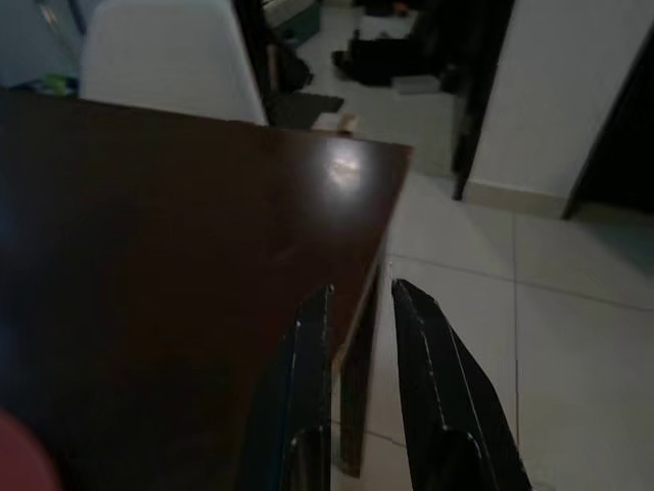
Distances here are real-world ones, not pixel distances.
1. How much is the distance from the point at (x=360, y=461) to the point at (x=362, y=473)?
2.8 inches
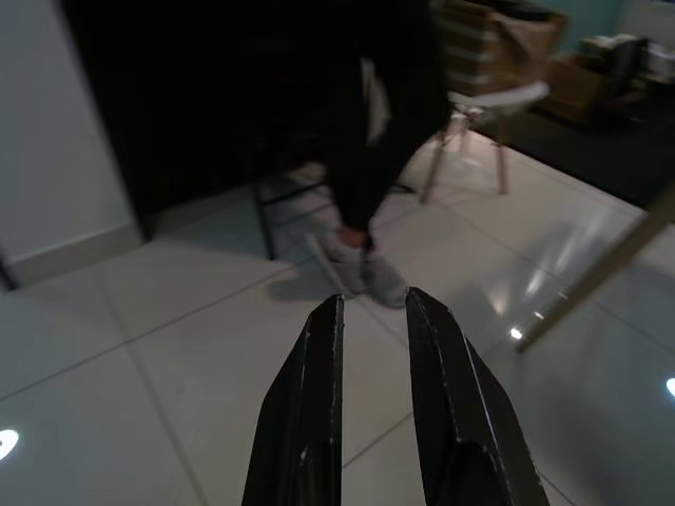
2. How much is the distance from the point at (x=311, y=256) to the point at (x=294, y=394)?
47.1 inches
